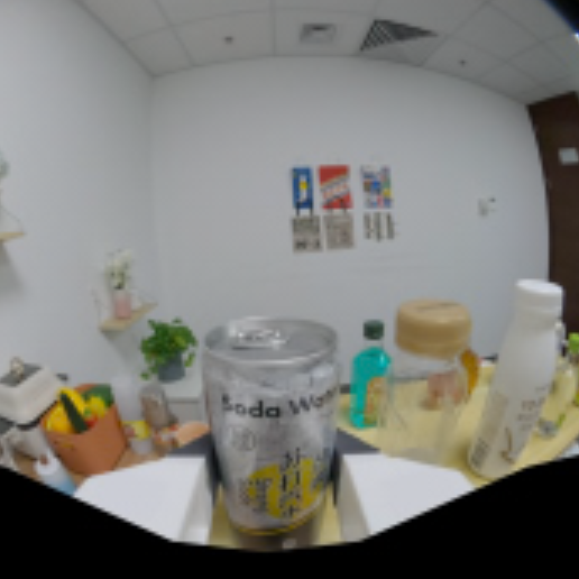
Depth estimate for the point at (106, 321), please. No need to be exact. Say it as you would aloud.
one hundred seventeen centimetres
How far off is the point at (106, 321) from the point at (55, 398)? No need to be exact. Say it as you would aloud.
sixty-nine centimetres
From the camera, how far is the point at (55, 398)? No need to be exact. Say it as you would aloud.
fifty-three centimetres
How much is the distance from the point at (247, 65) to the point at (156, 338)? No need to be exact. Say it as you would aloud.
one hundred ninety-one centimetres
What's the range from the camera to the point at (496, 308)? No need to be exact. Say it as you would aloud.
two hundred eight centimetres
